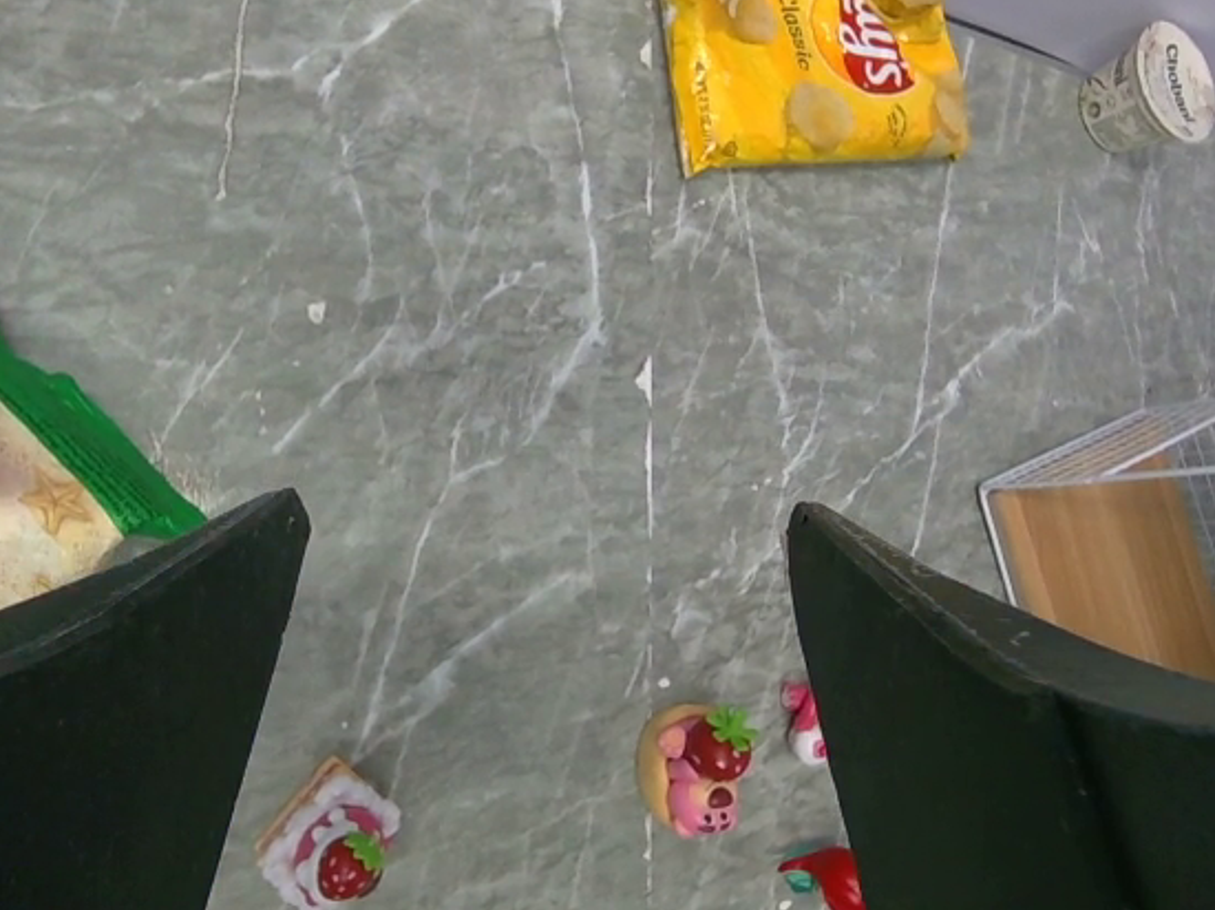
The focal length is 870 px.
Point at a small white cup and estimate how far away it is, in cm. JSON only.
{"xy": [1156, 96], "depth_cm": 63.6}
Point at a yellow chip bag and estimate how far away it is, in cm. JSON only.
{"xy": [811, 54], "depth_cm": 52.8}
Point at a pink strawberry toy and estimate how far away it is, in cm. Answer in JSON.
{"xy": [803, 747], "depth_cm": 46.2}
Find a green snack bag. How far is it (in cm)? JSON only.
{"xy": [16, 482], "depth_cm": 27.3}
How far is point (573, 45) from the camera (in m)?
0.49
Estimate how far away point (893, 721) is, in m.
0.10
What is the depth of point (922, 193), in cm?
58.9
